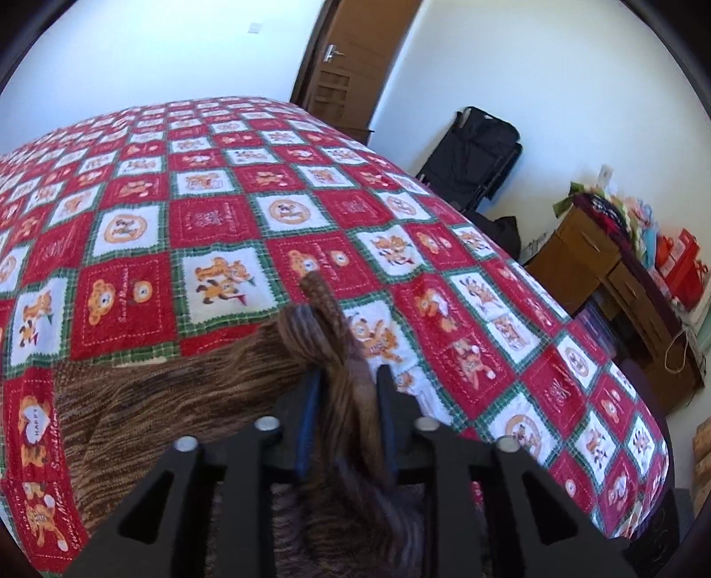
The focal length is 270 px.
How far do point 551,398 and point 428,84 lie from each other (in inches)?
96.65

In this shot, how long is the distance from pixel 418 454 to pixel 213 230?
26.9 cm

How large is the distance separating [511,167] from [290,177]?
168.3cm

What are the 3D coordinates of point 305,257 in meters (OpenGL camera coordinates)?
(-0.042, 0.045, -0.266)

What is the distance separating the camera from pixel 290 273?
247 mm

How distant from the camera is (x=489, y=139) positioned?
4.547 ft

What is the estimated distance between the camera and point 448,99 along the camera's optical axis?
5.198ft

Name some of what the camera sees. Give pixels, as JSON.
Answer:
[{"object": "brown knitted garment", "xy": [147, 400]}]

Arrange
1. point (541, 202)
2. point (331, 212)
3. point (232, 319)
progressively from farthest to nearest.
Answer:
point (541, 202) → point (331, 212) → point (232, 319)

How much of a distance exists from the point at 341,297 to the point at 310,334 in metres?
0.139

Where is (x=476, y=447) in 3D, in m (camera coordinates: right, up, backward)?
(0.038, -0.043, -0.066)

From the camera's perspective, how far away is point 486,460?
6.0 centimetres

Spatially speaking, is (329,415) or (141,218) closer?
(329,415)

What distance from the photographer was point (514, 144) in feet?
4.149

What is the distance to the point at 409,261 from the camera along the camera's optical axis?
1.009 feet

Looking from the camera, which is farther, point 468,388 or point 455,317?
point 455,317

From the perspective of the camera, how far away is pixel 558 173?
116.2 cm

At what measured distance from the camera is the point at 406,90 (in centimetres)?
183.6
